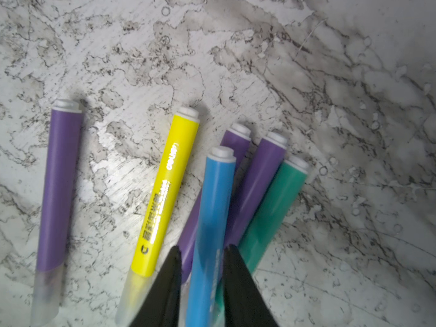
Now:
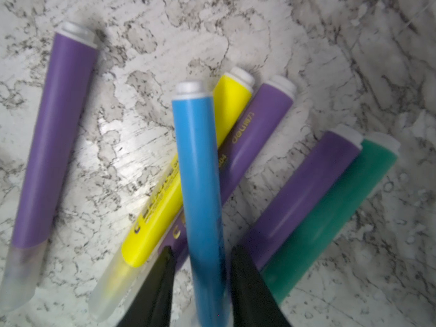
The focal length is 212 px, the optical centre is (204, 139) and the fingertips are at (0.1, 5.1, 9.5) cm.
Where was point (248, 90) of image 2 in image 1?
[195, 121]
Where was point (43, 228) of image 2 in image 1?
[59, 253]
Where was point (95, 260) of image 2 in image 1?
[102, 275]
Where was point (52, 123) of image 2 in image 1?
[56, 172]
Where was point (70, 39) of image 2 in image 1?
[62, 112]
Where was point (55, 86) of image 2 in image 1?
[56, 146]
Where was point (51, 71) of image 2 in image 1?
[51, 136]
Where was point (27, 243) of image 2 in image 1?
[47, 266]
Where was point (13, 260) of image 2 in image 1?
[38, 282]
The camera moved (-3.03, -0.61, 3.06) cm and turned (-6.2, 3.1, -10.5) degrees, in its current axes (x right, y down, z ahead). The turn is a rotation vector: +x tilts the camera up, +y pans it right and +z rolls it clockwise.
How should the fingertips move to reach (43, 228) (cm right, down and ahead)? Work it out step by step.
Same point in image 1: (59, 253)
Lens distortion: small, but non-square pixels can throw off triangulation
Depth by eye ≈ 10.3 cm
Right of the camera ≈ -7.8 cm
Down from the camera ≈ 4.0 cm
From the fingertips = (right, down, depth) − fingertips = (-7.8, 4.0, 10.3) − (0.1, 5.1, 9.5) = (-7.9, -1.1, 0.8) cm
Is that point where the fingertips would close? no
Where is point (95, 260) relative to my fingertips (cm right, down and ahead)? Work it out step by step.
Same point in image 1: (102, 275)
Lens distortion: small
Without the rotation = (102, 275) rotated by (6.2, -3.1, 10.5) degrees = (73, 227)
Parallax in y = 227 − 260 = -33 px
Pixels from centre = 227 − 139 = 88 px
Depth = (focal length × move down − pixels from centre × move ahead) ÷ parallax = (212 × (-0.61) − 88 × 3.06) ÷ (-33) = (-129.32 − 269.28) ÷ (-33) = -398.6 ÷ (-33) = 12.1 cm
Right of the camera ≈ -6.3 cm
Down from the camera ≈ 6.4 cm
From the fingertips = (right, down, depth) − fingertips = (-6.3, 6.4, 12.1) − (0.1, 5.1, 9.5) = (-6.4, 1.3, 2.6) cm
Is that point where the fingertips would close? no
